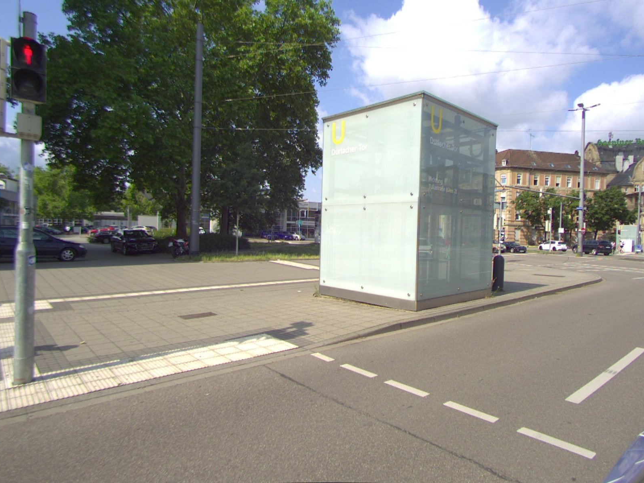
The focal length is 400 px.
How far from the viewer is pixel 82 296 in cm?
911

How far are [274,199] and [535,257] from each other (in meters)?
25.0

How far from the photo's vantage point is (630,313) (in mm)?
8394

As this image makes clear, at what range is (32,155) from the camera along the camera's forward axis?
28070 millimetres

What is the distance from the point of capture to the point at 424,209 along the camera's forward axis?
7.78 metres

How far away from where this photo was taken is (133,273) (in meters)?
12.9

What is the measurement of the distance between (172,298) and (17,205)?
87.2 metres

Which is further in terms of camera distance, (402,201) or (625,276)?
(625,276)

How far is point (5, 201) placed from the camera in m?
71.6

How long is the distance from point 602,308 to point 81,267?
15.7 meters

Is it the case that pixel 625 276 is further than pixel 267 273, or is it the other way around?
pixel 625 276

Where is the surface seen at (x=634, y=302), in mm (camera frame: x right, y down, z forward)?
(7881, 1489, 9896)

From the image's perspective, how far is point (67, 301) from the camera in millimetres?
8492

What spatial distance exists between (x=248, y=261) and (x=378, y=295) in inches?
408

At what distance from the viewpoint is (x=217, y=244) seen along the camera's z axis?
3026 centimetres

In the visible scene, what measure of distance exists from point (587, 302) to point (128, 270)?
13780 mm

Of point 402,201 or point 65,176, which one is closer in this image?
point 402,201

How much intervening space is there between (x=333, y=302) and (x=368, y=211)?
2.07m

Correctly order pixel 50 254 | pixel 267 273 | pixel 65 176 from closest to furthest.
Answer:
pixel 267 273
pixel 50 254
pixel 65 176

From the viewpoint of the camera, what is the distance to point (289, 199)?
4236 cm

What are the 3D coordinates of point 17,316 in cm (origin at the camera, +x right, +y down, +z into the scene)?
(-538, 128, 721)

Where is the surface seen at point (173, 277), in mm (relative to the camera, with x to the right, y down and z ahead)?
(-4526, 1039, 12323)

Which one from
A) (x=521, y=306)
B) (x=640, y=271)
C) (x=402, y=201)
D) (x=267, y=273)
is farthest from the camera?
(x=640, y=271)
